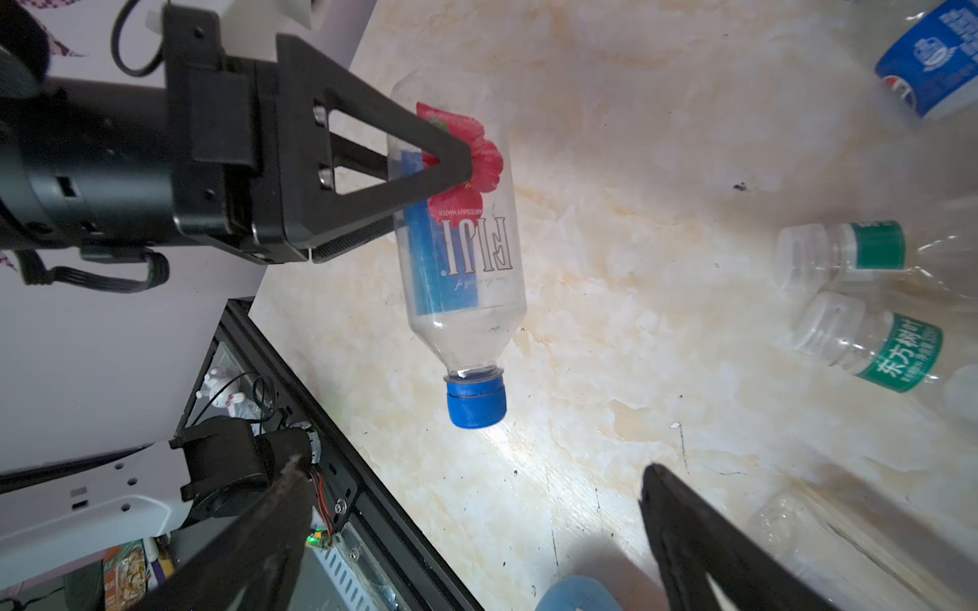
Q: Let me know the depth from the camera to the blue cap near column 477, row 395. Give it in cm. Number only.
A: 16.4
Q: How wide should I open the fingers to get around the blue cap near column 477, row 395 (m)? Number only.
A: 0.029
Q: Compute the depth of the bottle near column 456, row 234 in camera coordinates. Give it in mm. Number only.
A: 159
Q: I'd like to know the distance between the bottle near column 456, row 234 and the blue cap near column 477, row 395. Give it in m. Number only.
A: 0.073
